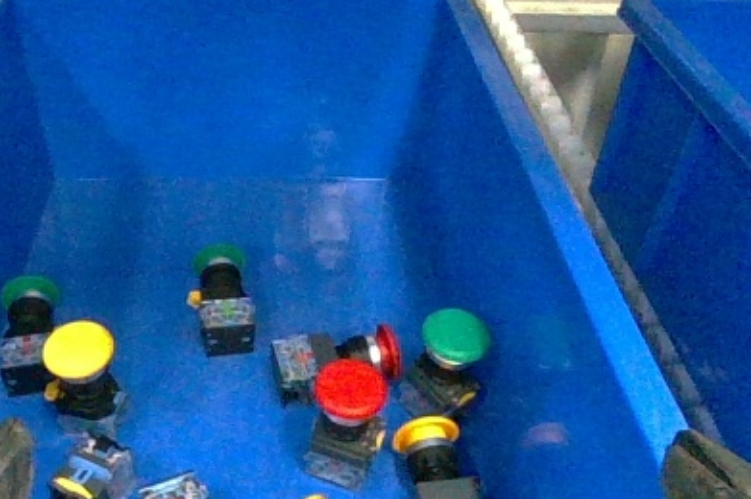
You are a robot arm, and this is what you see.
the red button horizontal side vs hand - Right
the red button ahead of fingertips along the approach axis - 10.0 in
